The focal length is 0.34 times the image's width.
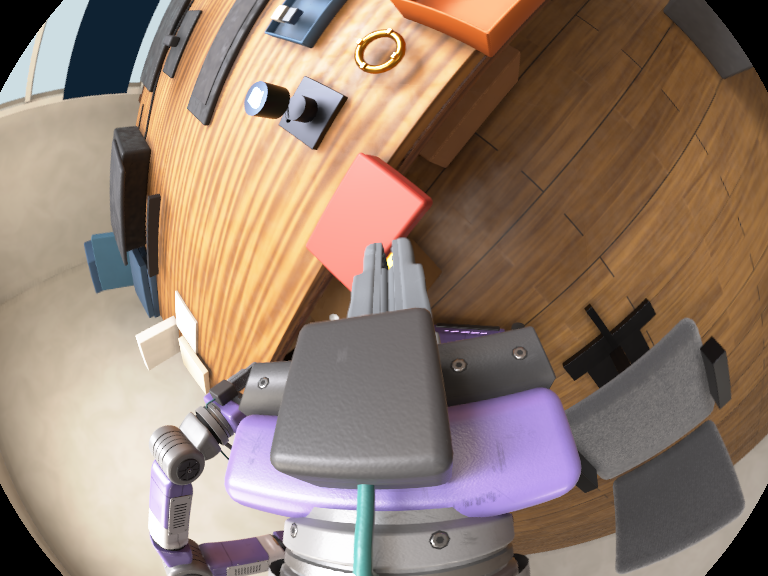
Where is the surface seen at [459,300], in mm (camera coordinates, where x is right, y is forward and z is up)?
(370, 1237, -61)

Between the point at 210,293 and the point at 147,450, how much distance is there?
1.789 m

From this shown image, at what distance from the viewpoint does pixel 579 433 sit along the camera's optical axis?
0.594m

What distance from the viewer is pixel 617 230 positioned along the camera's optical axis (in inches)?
31.04

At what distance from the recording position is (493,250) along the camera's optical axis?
1084mm

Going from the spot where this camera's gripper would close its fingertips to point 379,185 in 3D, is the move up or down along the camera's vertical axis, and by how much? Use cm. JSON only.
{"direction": "up", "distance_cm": 13.1}

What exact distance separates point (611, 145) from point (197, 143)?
156.9 cm

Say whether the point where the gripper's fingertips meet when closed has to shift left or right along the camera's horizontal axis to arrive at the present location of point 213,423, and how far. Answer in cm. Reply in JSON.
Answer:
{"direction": "left", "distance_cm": 24.6}

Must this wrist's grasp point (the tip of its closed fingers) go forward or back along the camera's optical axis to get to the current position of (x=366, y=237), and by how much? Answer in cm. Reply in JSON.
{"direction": "forward", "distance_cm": 23.7}

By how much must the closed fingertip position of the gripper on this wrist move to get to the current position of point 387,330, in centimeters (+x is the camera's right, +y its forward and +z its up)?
(-0.4, -10.5, -2.6)

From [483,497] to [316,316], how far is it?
1192mm

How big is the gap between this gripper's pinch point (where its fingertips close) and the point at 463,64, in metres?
0.374

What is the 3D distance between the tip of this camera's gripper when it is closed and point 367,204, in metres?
0.244

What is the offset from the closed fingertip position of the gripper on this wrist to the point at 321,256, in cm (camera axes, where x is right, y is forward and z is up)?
(-11.4, 28.7, 3.8)

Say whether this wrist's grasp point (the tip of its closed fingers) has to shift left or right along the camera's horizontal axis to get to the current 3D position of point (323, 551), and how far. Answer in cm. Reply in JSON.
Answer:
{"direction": "left", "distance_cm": 1.6}

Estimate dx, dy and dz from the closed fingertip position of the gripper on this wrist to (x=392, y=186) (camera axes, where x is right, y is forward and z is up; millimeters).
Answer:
(7, 191, 126)

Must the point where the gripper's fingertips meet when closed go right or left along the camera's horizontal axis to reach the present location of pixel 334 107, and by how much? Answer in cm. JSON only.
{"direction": "left", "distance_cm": 9.3}

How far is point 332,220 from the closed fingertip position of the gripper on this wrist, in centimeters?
28.3

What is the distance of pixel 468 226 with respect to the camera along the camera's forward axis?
43.17 inches

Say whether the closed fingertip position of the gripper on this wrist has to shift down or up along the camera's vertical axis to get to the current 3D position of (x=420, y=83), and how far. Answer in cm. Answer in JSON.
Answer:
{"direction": "up", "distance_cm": 31.0}
